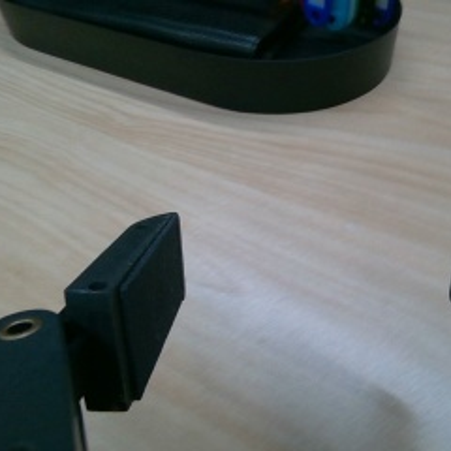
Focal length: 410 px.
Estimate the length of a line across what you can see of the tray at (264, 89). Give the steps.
Real size ≈ 20.6 cm
Edges: (59, 57), (391, 57)
Size in pixels = 391 - 59 = 332 px
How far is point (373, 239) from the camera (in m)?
0.161
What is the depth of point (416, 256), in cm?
15.6
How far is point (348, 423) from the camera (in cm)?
11.5
